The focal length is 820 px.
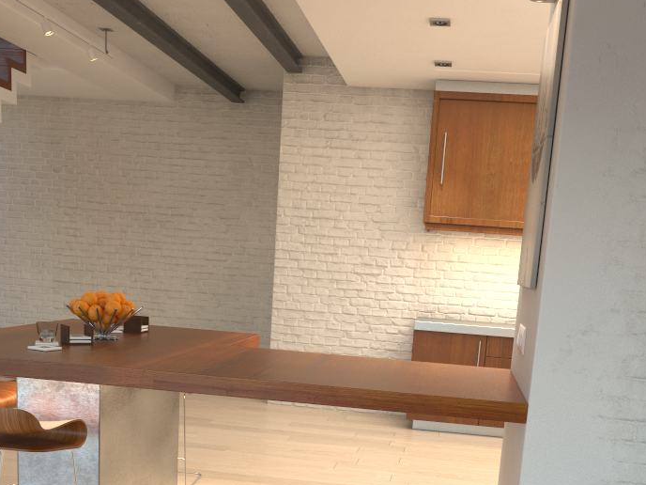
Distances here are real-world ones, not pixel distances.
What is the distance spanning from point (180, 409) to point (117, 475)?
344 centimetres

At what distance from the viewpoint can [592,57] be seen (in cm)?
281

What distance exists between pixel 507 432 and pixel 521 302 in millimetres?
579

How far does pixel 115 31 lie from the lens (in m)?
7.26

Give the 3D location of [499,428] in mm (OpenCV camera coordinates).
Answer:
(1478, 1518, 6644)

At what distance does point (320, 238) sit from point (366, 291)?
0.62 m

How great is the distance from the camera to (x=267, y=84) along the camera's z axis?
8880 millimetres

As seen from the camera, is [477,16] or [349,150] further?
[349,150]

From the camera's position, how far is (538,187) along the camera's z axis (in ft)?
10.2

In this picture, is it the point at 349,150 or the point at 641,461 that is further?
the point at 349,150

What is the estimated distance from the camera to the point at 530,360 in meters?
2.91

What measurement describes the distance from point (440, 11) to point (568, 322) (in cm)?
285

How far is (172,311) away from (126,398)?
5.67 metres

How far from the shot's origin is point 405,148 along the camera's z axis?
737 centimetres

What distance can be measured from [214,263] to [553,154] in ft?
21.7

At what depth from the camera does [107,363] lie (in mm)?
3130

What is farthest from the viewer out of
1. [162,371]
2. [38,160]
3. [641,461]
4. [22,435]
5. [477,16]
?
[38,160]

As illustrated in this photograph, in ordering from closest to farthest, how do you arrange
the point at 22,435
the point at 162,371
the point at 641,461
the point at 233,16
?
the point at 641,461
the point at 162,371
the point at 22,435
the point at 233,16

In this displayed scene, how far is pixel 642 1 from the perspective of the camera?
110 inches

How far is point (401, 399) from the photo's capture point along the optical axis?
288 centimetres

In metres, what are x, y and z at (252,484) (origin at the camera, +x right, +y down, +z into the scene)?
(-0.43, 1.43, 4.77)

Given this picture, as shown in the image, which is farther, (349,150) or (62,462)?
(349,150)

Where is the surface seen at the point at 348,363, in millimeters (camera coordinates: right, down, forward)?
(113, 528, 3616)
